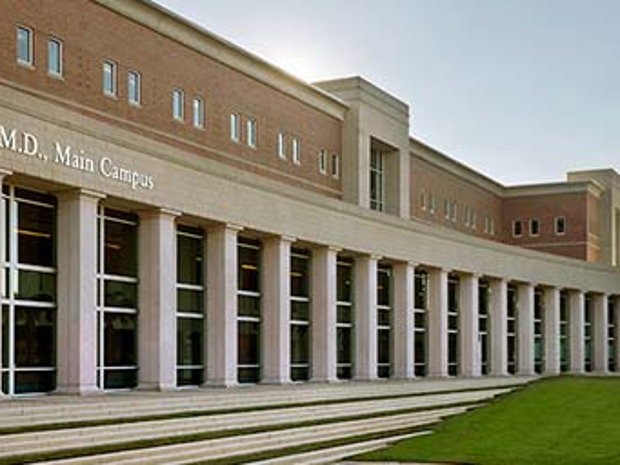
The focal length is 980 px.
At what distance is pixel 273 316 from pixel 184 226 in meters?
6.24

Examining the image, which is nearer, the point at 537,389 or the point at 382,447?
the point at 382,447

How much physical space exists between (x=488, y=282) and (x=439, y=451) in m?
35.3

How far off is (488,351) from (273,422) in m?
35.0

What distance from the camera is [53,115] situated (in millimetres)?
30062

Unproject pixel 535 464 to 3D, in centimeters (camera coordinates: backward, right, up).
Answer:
(-2582, 602, -619)

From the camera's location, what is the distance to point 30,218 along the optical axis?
31.2m

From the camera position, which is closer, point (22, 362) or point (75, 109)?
point (22, 362)

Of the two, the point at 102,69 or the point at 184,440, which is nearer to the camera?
the point at 184,440

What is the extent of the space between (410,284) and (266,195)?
14.5 meters

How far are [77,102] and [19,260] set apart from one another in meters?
9.08

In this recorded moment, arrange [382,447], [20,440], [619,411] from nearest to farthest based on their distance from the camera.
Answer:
1. [20,440]
2. [382,447]
3. [619,411]

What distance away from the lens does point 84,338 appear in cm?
3142

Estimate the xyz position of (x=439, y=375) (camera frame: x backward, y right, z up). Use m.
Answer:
(-55.58, 7.38, -8.13)

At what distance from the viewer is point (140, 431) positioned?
2523 cm

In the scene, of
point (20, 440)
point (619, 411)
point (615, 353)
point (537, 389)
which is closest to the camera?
point (20, 440)

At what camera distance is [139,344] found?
35.3 meters

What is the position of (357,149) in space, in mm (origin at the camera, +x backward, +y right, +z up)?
(-57350, 2808, 4838)

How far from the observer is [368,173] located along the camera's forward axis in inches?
2299

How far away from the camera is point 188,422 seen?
89.6 ft

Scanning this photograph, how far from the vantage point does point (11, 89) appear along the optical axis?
29.1 metres

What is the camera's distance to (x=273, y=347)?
4169 cm

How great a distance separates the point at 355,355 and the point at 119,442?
1017 inches
